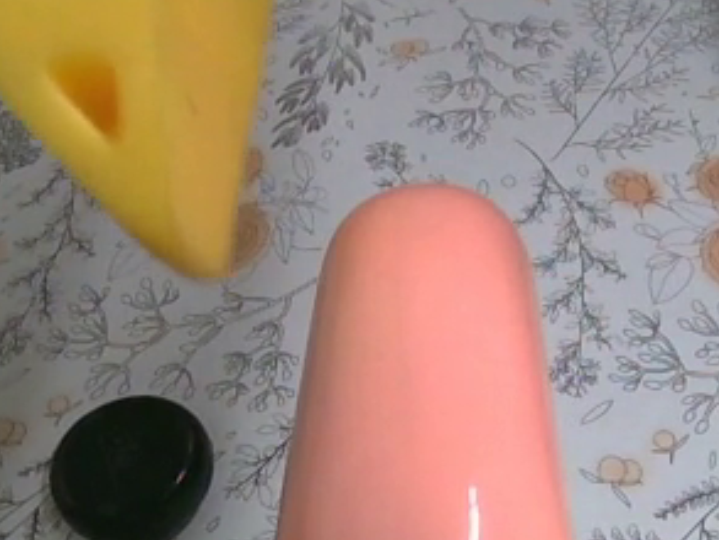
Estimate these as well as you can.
The distance between the lens and the spot at (x=521, y=150) is 15.6 inches.
In this image, the depth of the spot at (x=536, y=40) is roughly 17.6 inches.
From where the picture was taken, the spot at (x=467, y=276) is about 3.1 inches away.
The spot at (x=207, y=533) and the spot at (x=536, y=40) sit about 10.8 inches from each other.
Between the spot at (x=207, y=533) and the spot at (x=219, y=143), the one that comes first in depth is the spot at (x=219, y=143).
The camera is separated from the spot at (x=626, y=467) by 11.5 inches.
From the viewpoint of this photo, the spot at (x=273, y=273) is 14.3 inches away.
